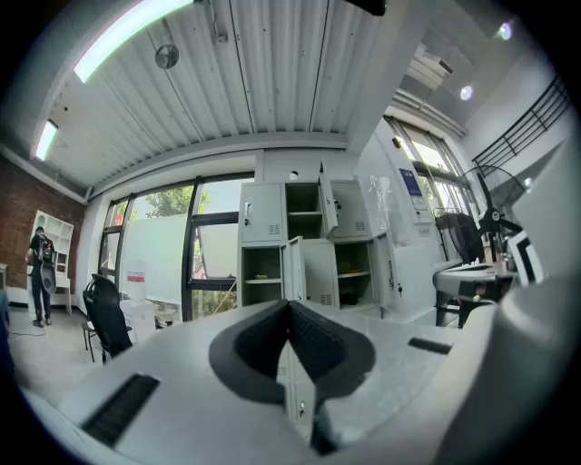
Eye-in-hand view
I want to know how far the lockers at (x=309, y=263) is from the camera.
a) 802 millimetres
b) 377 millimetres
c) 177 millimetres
a
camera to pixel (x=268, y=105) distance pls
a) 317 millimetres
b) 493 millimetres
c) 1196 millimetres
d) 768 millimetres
c
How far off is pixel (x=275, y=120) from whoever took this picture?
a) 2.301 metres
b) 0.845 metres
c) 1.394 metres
c
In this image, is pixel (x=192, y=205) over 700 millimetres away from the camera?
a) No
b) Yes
b
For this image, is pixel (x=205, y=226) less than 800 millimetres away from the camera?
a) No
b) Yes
a
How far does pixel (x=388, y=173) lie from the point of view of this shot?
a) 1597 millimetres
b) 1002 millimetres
a
